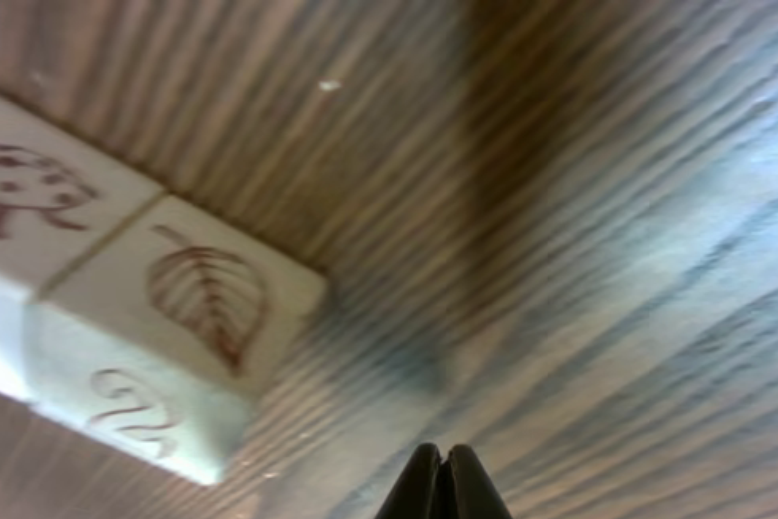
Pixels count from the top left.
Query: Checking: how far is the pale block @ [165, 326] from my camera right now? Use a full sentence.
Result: The camera depth at the pale block @ [165, 326] is 7.2 centimeters.
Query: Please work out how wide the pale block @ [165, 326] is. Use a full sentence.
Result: For the pale block @ [165, 326], the width is 3.0 centimeters.
